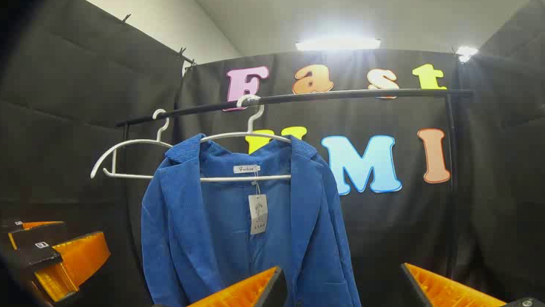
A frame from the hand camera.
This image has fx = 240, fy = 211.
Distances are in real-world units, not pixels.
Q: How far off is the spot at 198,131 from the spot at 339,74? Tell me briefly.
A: Close to 86 cm.
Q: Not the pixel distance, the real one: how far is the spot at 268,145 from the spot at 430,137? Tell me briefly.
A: Somewhere around 84 cm.
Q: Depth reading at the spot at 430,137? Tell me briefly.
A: Around 94 cm.
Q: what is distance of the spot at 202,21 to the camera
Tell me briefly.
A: Somewhere near 250 cm.
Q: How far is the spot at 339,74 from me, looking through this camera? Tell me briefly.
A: Estimated at 122 cm.
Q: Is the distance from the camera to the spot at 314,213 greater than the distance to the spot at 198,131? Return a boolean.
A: false
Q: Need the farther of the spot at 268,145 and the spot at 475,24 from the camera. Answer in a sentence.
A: That's the spot at 475,24.
